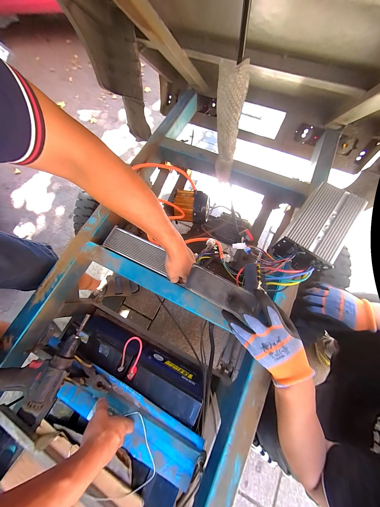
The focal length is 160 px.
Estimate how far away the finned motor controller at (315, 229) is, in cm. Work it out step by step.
Edges: (342, 189), (306, 252)
Physical size ≈ 19.8 cm
Size in pixels = √((342 - 306)² + (252 - 189)²) = 73 px
Distance = focal length · physical size / size in pixels = 160 · 19.8 / 73 = 43.4 cm
